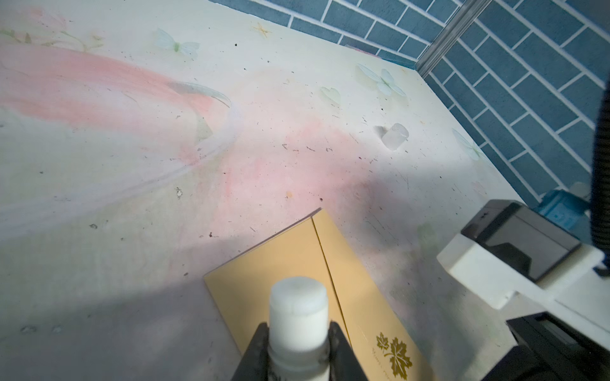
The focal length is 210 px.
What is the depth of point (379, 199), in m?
0.239
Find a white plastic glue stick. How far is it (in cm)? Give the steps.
Pixel: (299, 348)
Edge pixels: (269, 329), (328, 328)
Size in the image = √((328 − 269)² + (329 − 328)²) = 59 px
Real size ≈ 2.2 cm
Depth = focal length × real size / size in the image = 210 × 2.2 / 59 = 7.8 cm
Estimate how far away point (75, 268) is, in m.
0.109
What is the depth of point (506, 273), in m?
0.103
